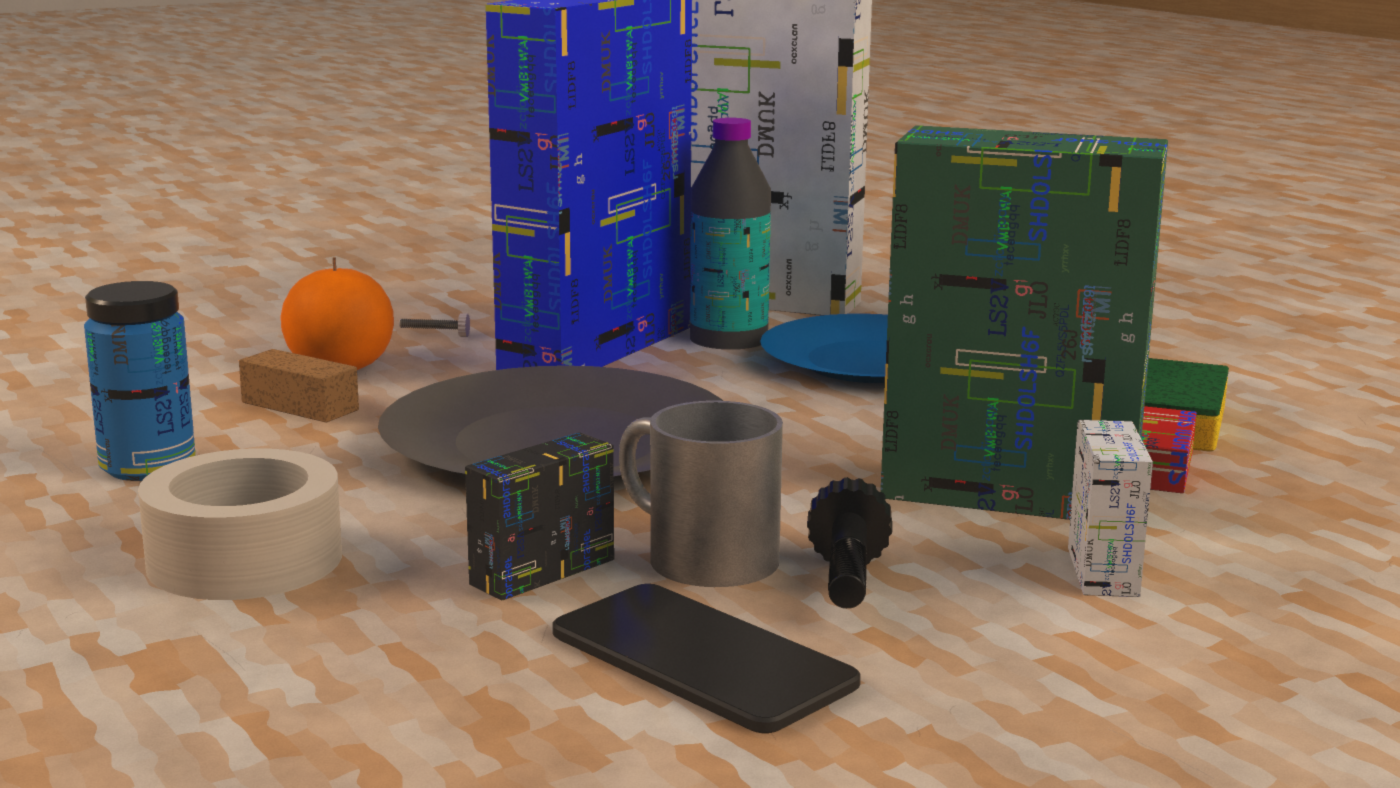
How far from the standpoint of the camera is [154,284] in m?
1.13

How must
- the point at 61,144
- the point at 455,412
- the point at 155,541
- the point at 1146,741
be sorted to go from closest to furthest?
the point at 1146,741, the point at 155,541, the point at 455,412, the point at 61,144

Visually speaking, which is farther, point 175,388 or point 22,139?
point 22,139

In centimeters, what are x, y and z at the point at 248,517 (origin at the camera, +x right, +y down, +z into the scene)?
(-24.0, 6.6, 94.7)

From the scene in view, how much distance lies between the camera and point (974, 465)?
1.08m

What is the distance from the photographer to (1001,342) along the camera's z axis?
3.465 feet

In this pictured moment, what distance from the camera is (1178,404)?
119.2 centimetres

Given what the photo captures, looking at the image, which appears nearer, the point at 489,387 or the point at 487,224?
the point at 489,387

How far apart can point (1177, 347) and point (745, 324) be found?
34.9 centimetres

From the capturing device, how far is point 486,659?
0.89 metres

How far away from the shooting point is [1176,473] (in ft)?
3.67

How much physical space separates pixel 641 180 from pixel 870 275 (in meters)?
0.35

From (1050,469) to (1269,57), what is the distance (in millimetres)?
2357

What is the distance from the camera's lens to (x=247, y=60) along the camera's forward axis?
9.984ft

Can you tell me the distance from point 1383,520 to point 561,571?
50.2cm

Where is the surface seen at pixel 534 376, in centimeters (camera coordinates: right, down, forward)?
(-12.0, -1.3, 129.3)

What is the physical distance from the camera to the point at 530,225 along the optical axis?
1.30 meters

